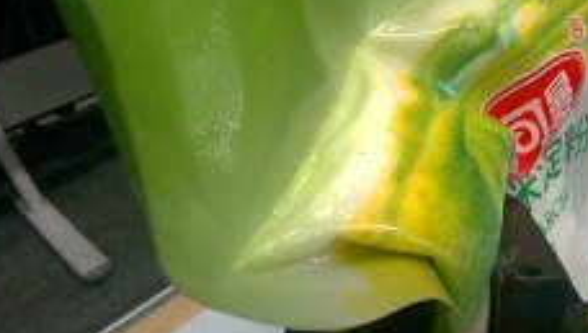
By what amount is pixel (x=88, y=316) deeper than pixel (x=220, y=326), in cm?
97.1 centimeters

By what amount is pixel (x=86, y=220) deeper than the crumpled green bag @ (x=357, y=109), in cm?
152.8 centimeters

By what amount is pixel (x=14, y=40) deeper than pixel (x=465, y=176), in cm?
143.5 centimeters

